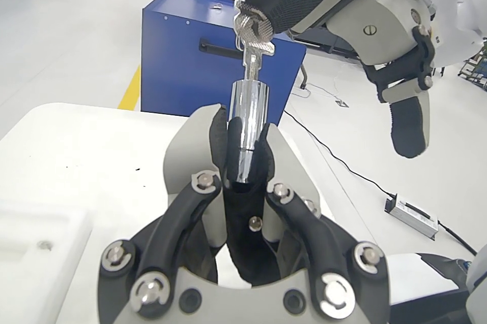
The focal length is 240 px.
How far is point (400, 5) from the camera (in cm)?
15.5
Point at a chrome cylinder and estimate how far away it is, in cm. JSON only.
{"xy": [249, 100], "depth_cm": 12.2}
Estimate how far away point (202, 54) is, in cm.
59.4
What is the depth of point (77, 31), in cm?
241.5
